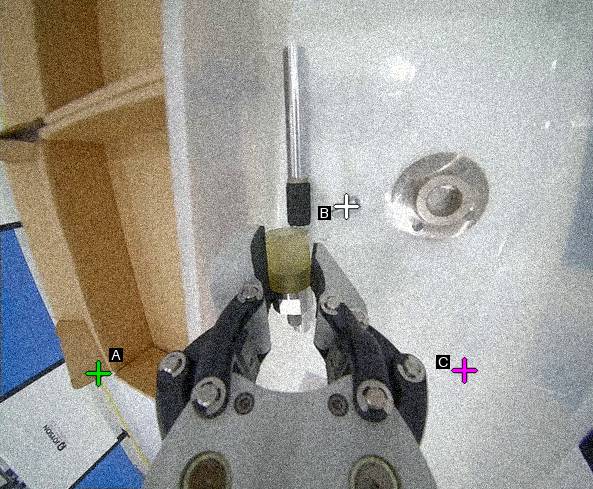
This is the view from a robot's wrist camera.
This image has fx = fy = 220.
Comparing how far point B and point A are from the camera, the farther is point A.
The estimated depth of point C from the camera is 0.169 metres.
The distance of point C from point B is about 0.163 metres.
